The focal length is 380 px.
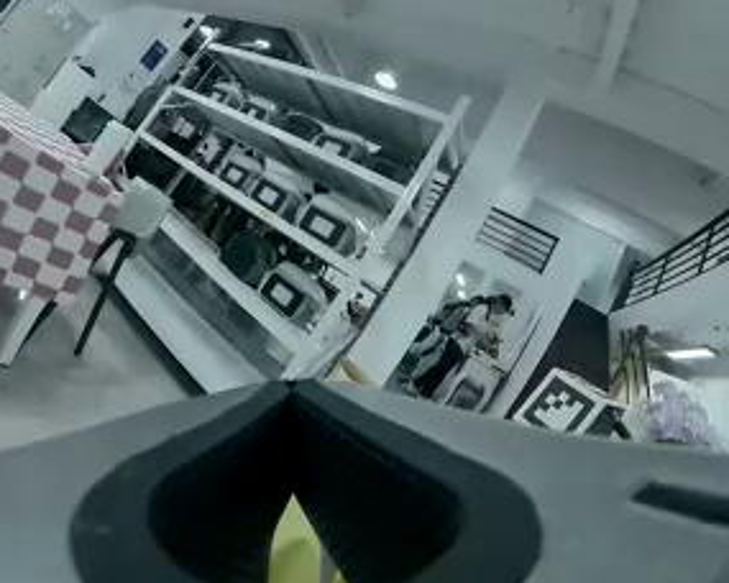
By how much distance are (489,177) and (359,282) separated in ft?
3.697

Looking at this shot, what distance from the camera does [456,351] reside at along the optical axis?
4691 millimetres

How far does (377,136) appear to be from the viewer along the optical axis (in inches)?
96.56

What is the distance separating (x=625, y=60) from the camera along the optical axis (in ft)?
6.546

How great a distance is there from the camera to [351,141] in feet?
6.955

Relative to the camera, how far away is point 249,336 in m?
2.608

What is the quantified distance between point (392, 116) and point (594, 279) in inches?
271.55

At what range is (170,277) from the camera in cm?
283.4

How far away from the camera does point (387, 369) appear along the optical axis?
88.96 inches

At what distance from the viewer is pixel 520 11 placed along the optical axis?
207.9cm

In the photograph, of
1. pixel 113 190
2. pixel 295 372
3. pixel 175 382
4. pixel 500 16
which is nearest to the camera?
pixel 113 190

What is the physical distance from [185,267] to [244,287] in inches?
42.92

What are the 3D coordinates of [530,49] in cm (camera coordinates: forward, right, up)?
(229.0, 121.9, 157.1)

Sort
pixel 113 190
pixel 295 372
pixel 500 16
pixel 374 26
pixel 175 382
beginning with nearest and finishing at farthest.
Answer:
pixel 113 190 → pixel 295 372 → pixel 175 382 → pixel 500 16 → pixel 374 26

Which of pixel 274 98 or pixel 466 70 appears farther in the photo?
pixel 274 98

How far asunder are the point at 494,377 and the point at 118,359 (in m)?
3.921

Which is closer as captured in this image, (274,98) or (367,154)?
(367,154)

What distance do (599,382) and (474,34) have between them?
5446 millimetres

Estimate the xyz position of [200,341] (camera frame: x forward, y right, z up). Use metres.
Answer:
(2.272, -0.983, -0.338)

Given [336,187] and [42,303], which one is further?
[336,187]

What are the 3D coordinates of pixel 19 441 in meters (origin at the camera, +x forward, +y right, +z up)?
(0.913, -1.011, -0.535)

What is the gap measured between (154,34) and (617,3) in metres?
4.729

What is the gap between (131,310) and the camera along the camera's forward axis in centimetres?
229.1
